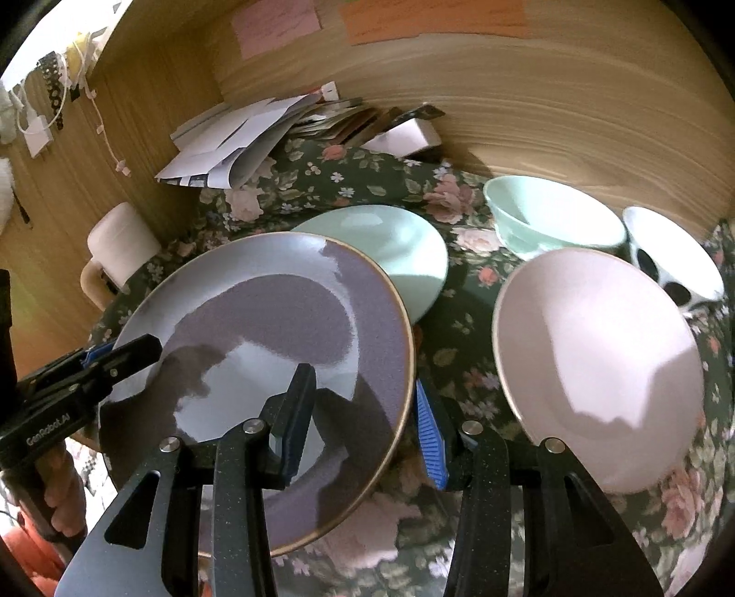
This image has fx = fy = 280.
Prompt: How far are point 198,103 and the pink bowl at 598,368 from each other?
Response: ~23.3 inches

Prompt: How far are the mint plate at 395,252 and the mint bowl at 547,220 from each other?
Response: ~6.9 inches

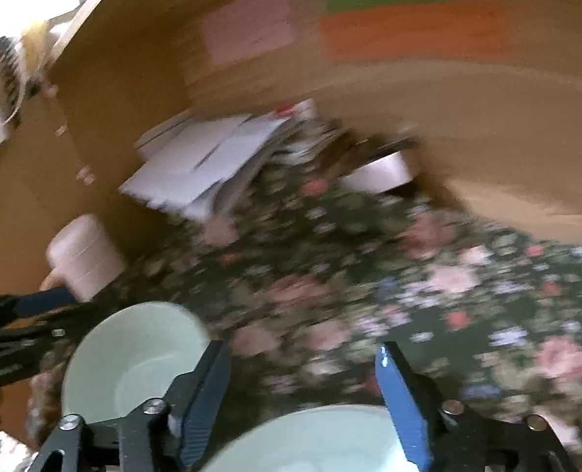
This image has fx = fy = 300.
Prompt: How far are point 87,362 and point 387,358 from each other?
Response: ~10.3 inches

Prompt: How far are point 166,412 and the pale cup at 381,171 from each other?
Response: ~11.1 inches

